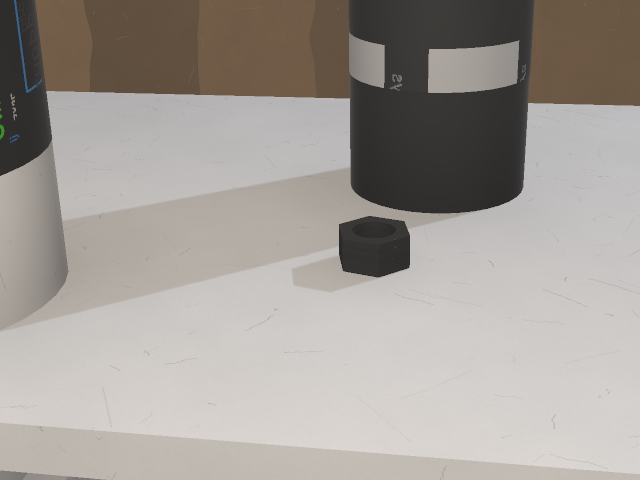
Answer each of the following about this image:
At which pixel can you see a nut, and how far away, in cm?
[374, 246], 29.0 cm

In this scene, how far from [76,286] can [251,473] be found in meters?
0.10

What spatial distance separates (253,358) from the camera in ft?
0.83

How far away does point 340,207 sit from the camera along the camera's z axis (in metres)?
0.34

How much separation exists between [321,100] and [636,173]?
0.15m

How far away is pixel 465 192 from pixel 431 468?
139mm

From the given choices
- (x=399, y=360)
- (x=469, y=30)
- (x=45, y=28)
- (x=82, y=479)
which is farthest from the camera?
(x=45, y=28)

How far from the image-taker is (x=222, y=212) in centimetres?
34.3

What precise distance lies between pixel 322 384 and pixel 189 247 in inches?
3.60

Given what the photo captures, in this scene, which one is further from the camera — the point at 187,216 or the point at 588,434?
the point at 187,216

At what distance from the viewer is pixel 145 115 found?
452 mm

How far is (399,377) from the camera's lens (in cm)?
24.3

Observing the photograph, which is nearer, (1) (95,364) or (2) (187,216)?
(1) (95,364)

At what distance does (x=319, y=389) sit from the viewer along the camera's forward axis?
23.8 cm

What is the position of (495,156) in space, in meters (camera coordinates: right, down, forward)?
(0.056, -0.027, 0.335)

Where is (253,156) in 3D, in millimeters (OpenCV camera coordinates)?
(-25, -32, 397)

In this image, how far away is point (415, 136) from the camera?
33.0cm

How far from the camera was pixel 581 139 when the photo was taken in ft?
1.34
